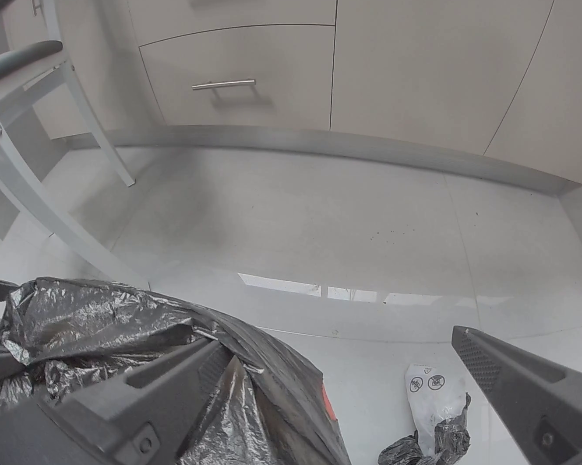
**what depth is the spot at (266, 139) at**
Close to 620 mm.

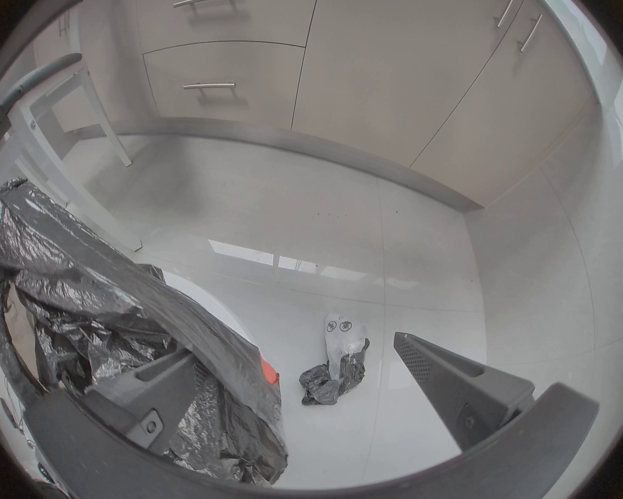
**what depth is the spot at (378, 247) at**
Close to 489 mm.

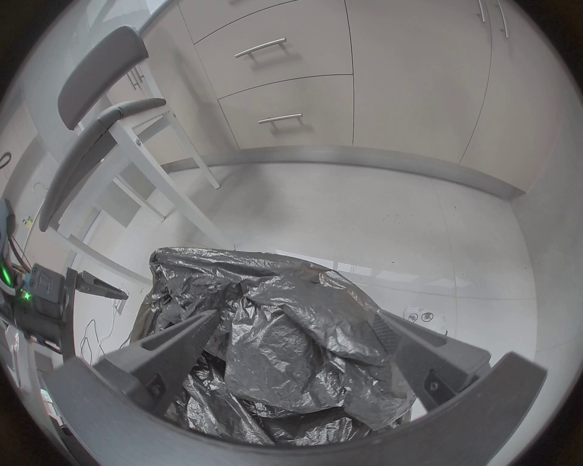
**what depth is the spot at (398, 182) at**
Close to 489 mm.

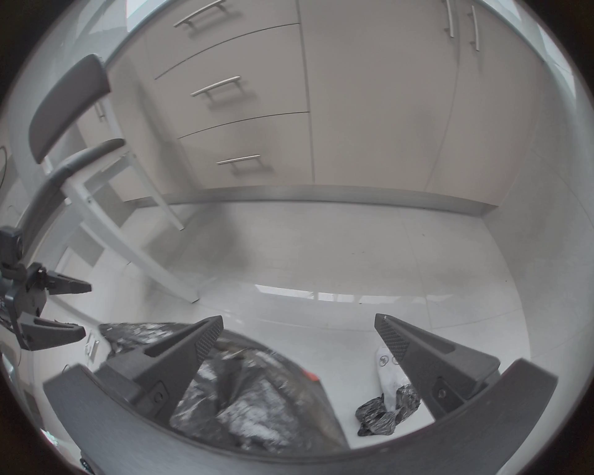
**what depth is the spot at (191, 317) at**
Close to 377 mm.

